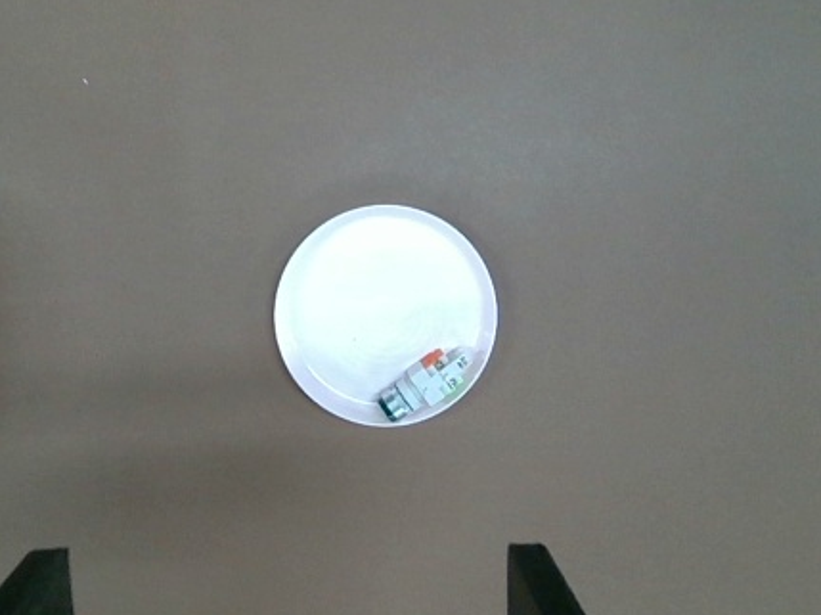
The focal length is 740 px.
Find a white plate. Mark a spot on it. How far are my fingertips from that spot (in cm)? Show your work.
Where the fingertips would meet: at (290, 560), depth ≈ 16.4 cm
White plate: at (383, 286), depth ≈ 62.9 cm
Forward = object depth − fingertip depth = 62.9 − 16.4 = 46.5 cm
Right of the fingertips ≈ 4.8 cm
Down from the fingertips ≈ -6.3 cm
Total distance = √(forward² + right² + down²) = √(46.5² + 4.8² + (-6.3)²) = 47.2 cm
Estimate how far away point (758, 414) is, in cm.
63.2
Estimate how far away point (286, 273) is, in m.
0.620
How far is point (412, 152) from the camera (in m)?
0.624
